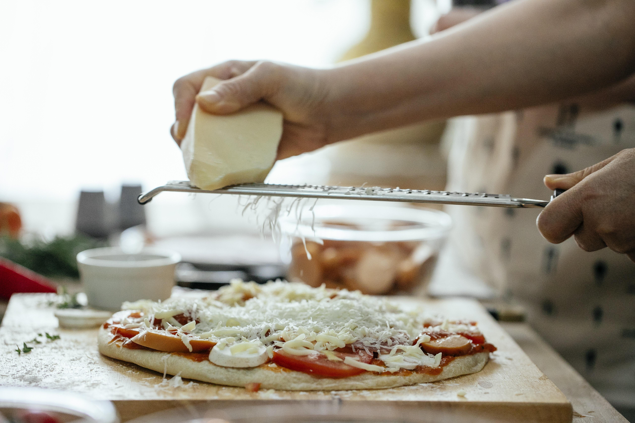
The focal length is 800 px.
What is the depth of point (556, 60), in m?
0.696
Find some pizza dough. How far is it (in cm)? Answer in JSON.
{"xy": [279, 372], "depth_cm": 53.1}
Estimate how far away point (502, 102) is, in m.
0.737
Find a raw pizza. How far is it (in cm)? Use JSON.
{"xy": [292, 340], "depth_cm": 53.9}
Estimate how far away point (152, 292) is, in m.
0.694
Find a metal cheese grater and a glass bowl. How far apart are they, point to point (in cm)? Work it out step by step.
Metal cheese grater: pixel (354, 193), depth ~ 55.4 cm
Glass bowl: pixel (365, 247), depth ~ 79.5 cm
Difference in the image plane ~ 5.3 cm
Depth difference = 79.5 - 55.4 = 24.1 cm
Total distance = sqrt(difference in the image plane**2 + depth difference**2) = sqrt(5.3**2 + 24.1**2) = 24.7 cm
